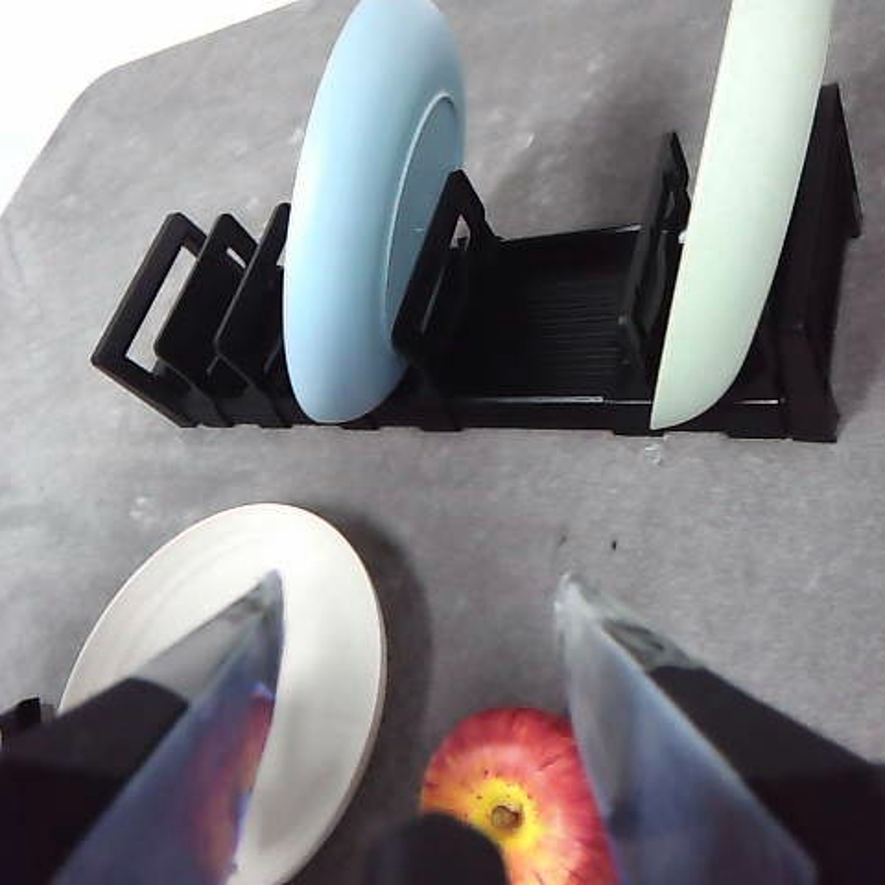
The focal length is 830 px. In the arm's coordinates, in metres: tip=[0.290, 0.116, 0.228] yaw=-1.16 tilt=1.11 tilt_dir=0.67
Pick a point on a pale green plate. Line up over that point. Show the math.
Pale green plate: at (742, 201)
Where the gripper would land: (702, 872)
Gap right in the picture: about 0.070 m
Gap up in the picture: about 0.129 m
Picture right, in the arm's axes = (cos(yaw), sin(yaw)) = (cos(-1.16), sin(-1.16)) = (0.399, -0.917)
Picture up, in the arm's axes = (-sin(yaw), cos(yaw)) = (0.917, 0.399)
Move = gap right * picture right + gap up * picture up = 0.070 * (0.399, -0.917) + 0.129 * (0.917, 0.399) = (0.146, -0.013) m
New position = tip + move = (0.290, 0.116) + (0.146, -0.013) = (0.436, 0.103) m
Distance to move = sqrt(0.146^2 + (-0.013)^2) = 0.147 m
Lined up already (within 0.02 m)? 0.147 >= 0.02, so no
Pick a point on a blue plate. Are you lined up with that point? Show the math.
Blue plate: at (367, 201)
Where the gripper would land: (702, 872)
Gap right in the picture: about -0.047 m
Gap up in the picture: about 0.199 m
Picture right, in the arm's axes = (cos(yaw), sin(yaw)) = (cos(-1.16), sin(-1.16)) = (0.399, -0.917)
Picture up, in the arm's axes = (-sin(yaw), cos(yaw)) = (0.917, 0.399)
Move = gap right * picture right + gap up * picture up = -0.047 * (0.399, -0.917) + 0.199 * (0.917, 0.399) = (0.164, 0.123) m
New position = tip + move = (0.290, 0.116) + (0.164, 0.123) = (0.454, 0.239) m
Distance to move = sqrt(0.164^2 + 0.123^2) = 0.205 m
Lined up (within 0.02 m)? 0.205 >= 0.02, so no
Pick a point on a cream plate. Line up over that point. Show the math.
Cream plate: at (318, 646)
Where the gripper would land: (702, 872)
Gap right in the picture: about -0.160 m
Gap up in the picture: about 0.111 m
Picture right, in the arm's axes = (cos(yaw), sin(yaw)) = (cos(-1.16), sin(-1.16)) = (0.399, -0.917)
Picture up, in the arm's axes = (-sin(yaw), cos(yaw)) = (0.917, 0.399)
Move = gap right * picture right + gap up * picture up = -0.160 * (0.399, -0.917) + 0.111 * (0.917, 0.399) = (0.038, 0.191) m
New position = tip + move = (0.290, 0.116) + (0.038, 0.191) = (0.328, 0.307) m
Distance to move = sqrt(0.038^2 + 0.191^2) = 0.195 m
Lined up already (within 0.02 m)? 0.195 >= 0.02, so no
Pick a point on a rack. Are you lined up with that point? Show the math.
Rack: at (559, 353)
Where the gripper would land: (702, 872)
Gap right in the picture: about -0.018 m
Gap up in the picture: about 0.236 m
Picture right, in the arm's axes = (cos(yaw), sin(yaw)) = (cos(-1.16), sin(-1.16)) = (0.399, -0.917)
Picture up, in the arm's axes = (-sin(yaw), cos(yaw)) = (0.917, 0.399)
Move = gap right * picture right + gap up * picture up = -0.018 * (0.399, -0.917) + 0.236 * (0.917, 0.399) = (0.209, 0.111) m
New position = tip + move = (0.290, 0.116) + (0.209, 0.111) = (0.499, 0.227) m
Distance to move = sqrt(0.209^2 + 0.111^2) = 0.237 m
Lined up (within 0.02 m)? 0.237 >= 0.02, so no
